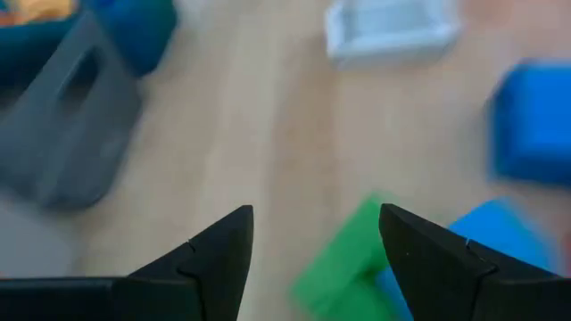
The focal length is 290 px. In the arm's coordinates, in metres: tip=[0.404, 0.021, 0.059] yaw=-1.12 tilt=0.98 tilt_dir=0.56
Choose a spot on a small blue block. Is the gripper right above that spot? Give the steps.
Small blue block: pixel (532, 99)
Spot straight below the gripper: (324, 260)
Error right in the picture ≈ 0.118 m
Error up in the picture ≈ 0.069 m
Picture right, in the arm's axes = (cos(yaw), sin(yaw)) = (cos(-1.12), sin(-1.12)) = (0.436, -0.900)
Picture up, in the arm's axes = (-sin(yaw), cos(yaw)) = (0.900, 0.436)
Move = error right × picture right + error up × picture up = 0.118 × (0.436, -0.900) + 0.069 × (0.900, 0.436) = (0.114, -0.076) m
Goal = tip + move = (0.404, 0.021) + (0.114, -0.076) = (0.518, -0.055) m
Distance to move = √(0.114² + (-0.076)²) = 0.137 m
Lined up (within 0.02 m)? 0.137 ≥ 0.02, so no
